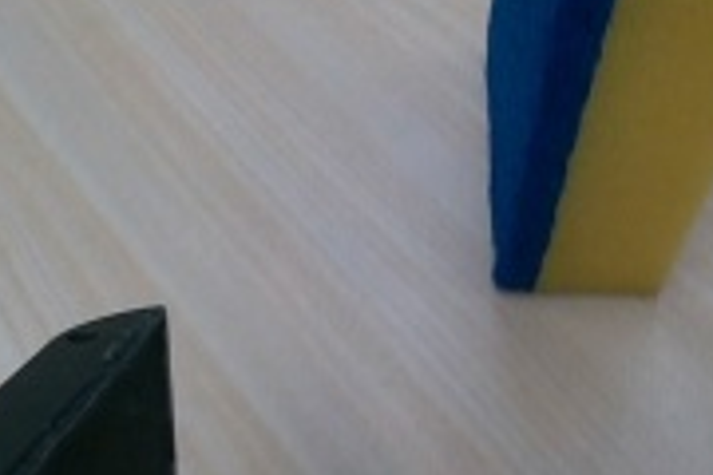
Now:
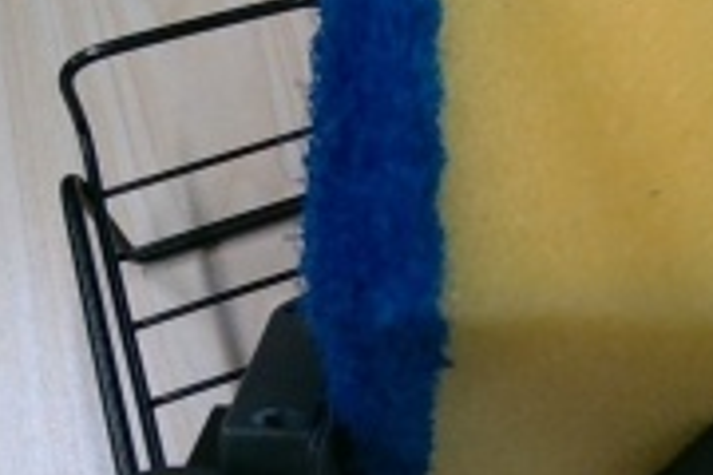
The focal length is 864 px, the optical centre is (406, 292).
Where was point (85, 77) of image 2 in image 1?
out of view
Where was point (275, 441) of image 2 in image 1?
on the gripper
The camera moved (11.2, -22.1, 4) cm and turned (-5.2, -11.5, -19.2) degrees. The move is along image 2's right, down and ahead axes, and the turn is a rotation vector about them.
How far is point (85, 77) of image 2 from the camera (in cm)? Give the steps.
Same point in image 1: out of view, so can't triangulate
Estimated depth: about 25.9 cm
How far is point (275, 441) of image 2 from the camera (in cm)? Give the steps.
Same point in image 1: it moves with the camera, so can't triangulate
Estimated depth: about 7.1 cm
